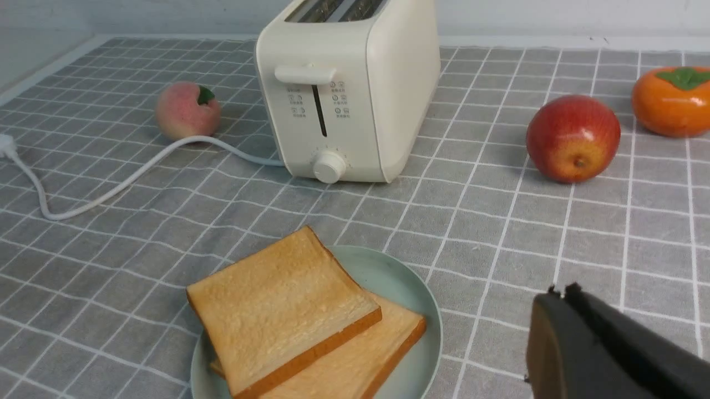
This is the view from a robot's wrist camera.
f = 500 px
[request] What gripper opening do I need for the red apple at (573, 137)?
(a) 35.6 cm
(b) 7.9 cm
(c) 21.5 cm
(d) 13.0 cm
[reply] (b)
